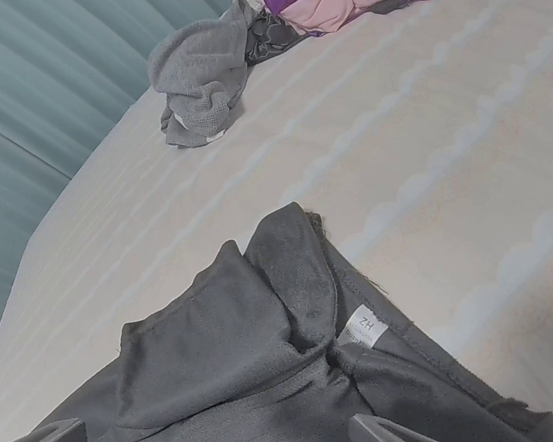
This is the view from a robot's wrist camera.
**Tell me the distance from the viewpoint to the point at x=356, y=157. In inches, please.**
8.7

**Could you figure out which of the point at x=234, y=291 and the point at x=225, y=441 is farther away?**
point at x=234, y=291

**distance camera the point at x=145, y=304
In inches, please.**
10.2

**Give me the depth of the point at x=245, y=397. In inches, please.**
5.4

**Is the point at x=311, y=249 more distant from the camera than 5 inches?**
yes

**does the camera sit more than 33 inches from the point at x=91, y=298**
no

